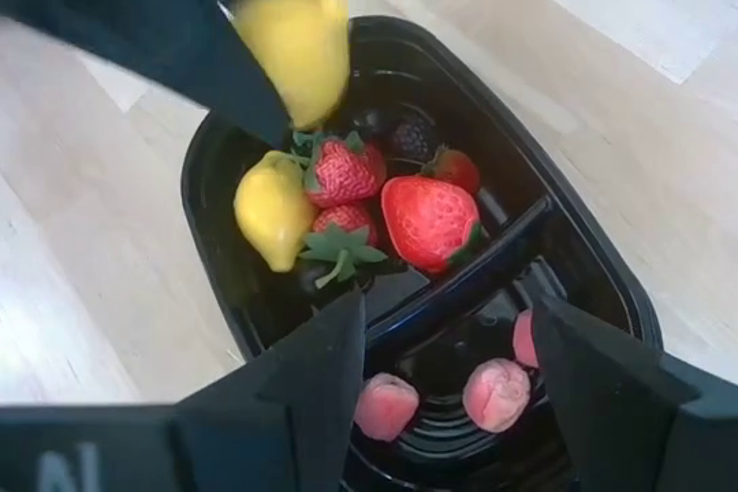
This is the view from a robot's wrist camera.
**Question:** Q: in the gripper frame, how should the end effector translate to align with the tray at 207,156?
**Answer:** 0.118 meters left and 0.018 meters up

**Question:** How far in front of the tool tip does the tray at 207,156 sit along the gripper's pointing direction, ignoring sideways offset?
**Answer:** around 0.134 meters

